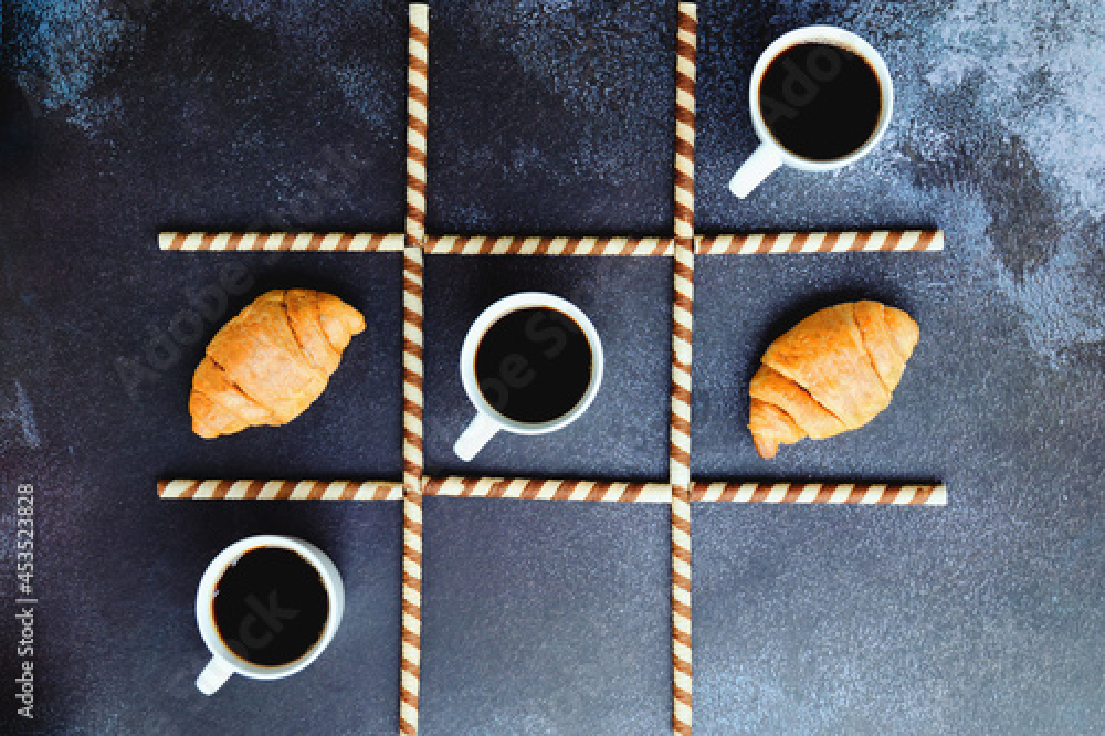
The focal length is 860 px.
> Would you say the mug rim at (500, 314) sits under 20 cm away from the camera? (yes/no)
no
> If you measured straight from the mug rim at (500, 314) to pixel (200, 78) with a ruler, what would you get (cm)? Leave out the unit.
23.6
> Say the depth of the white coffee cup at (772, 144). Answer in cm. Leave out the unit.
45.8
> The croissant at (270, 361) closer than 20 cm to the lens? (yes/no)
no
